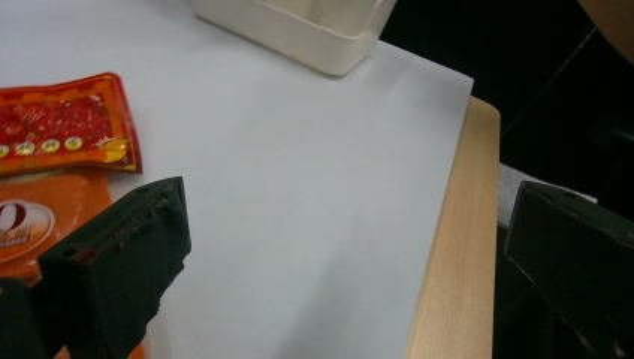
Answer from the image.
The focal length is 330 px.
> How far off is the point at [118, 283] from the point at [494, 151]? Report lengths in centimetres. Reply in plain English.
The point at [494, 151] and the point at [118, 283] sit about 41.8 centimetres from each other.
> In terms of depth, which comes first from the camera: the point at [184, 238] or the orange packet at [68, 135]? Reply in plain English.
Weighing the point at [184, 238] against the orange packet at [68, 135] for camera distance, the nearer is the point at [184, 238].
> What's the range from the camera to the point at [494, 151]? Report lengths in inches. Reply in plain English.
The point at [494, 151] lies at roughly 15.4 inches from the camera.
